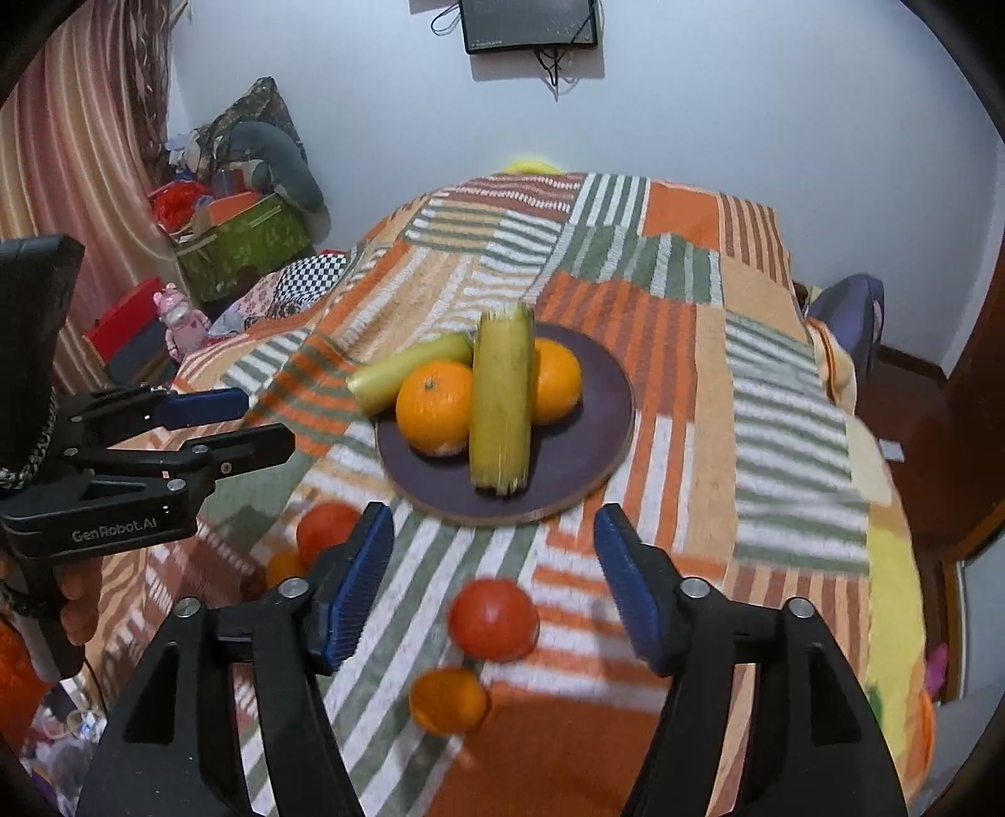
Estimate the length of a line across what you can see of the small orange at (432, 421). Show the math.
True size ≈ 6.4 cm
Edge pixels: (431, 455), (435, 361)
Size in pixels = √((435 - 431)² + (455 - 361)²) = 94 px
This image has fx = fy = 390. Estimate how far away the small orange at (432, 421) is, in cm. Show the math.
Depth = focal length × true size / size in pixels = 390 × 6.4 / 94 = 26.6 cm
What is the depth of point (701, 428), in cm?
26.0
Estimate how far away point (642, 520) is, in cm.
21.6
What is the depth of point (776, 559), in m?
0.182
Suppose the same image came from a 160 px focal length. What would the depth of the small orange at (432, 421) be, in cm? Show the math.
Depth = focal length × true size / size in pixels = 160 × 6.4 / 94 = 10.9 cm
